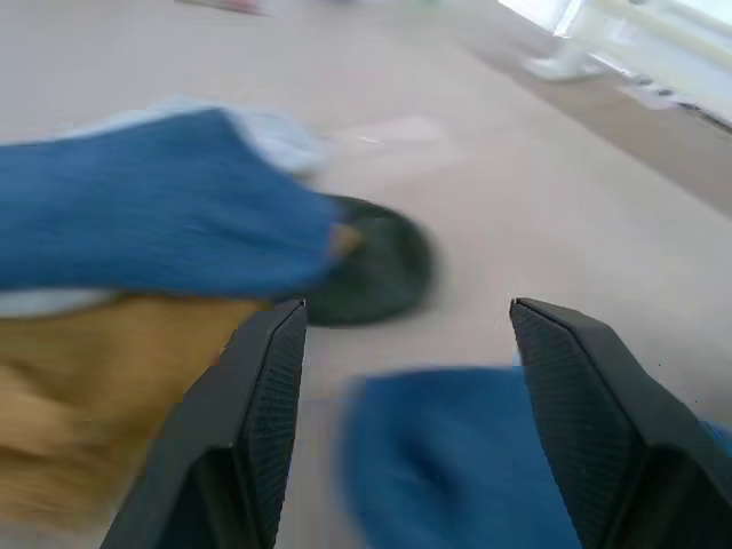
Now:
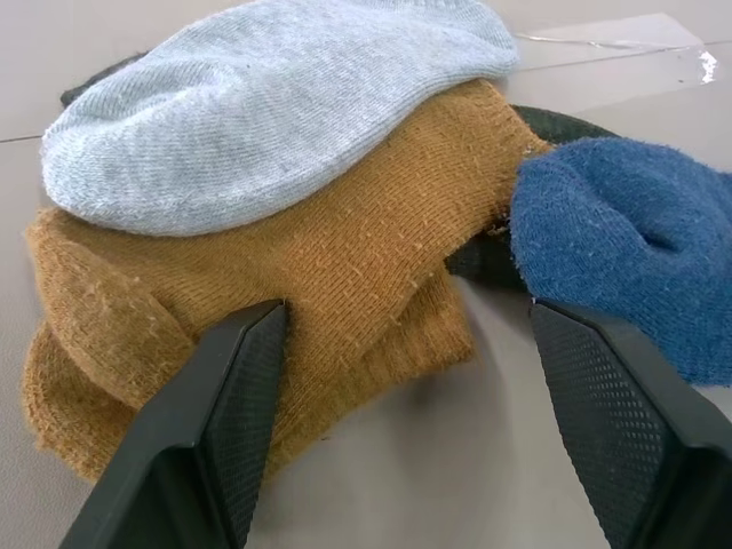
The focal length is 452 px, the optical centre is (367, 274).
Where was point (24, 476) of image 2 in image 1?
out of view
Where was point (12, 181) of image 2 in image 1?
out of view
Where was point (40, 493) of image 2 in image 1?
out of view
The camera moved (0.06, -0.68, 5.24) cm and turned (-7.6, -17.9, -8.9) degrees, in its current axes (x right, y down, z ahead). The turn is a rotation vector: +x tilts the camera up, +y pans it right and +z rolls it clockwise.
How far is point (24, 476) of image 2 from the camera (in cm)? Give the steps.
Match in image 1: out of view, so can't triangulate
Estimated depth ~ 8.2 cm
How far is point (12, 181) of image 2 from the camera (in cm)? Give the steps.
Match in image 1: out of view, so can't triangulate
Estimated depth ~ 12.0 cm
